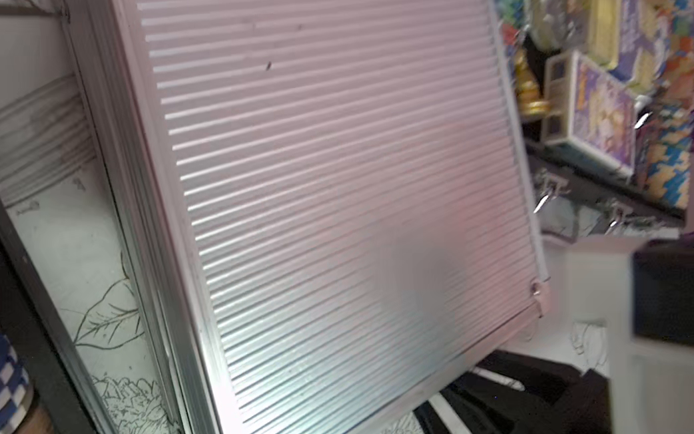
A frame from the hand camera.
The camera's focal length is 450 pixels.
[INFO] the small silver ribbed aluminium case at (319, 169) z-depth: 18 centimeters
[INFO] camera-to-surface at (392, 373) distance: 20 centimeters
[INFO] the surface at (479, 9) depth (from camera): 25 centimeters
